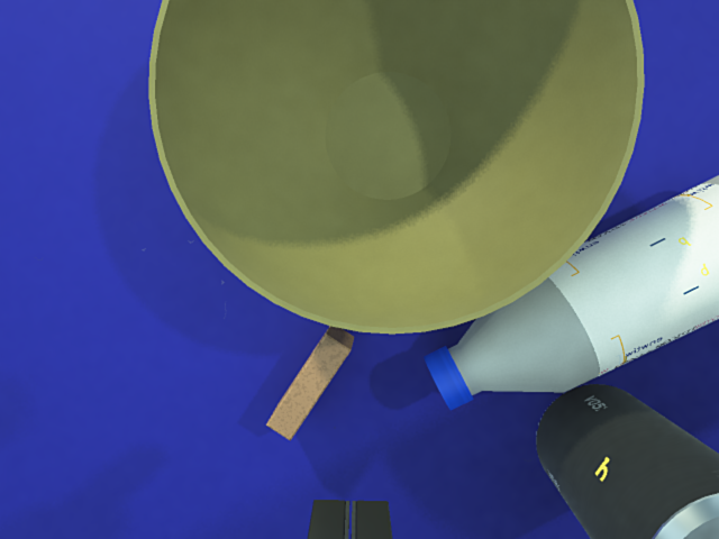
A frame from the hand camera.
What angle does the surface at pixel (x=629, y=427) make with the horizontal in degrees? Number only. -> 90
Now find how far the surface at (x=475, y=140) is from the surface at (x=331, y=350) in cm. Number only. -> 13.4
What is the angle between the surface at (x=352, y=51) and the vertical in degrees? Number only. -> 49
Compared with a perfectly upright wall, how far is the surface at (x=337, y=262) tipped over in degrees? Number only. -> 35
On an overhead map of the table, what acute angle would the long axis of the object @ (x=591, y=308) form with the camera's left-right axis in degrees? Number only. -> 28
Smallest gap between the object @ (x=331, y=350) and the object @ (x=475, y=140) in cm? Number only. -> 3.5
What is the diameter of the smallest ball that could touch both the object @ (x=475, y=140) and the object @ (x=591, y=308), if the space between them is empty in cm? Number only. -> 2.2
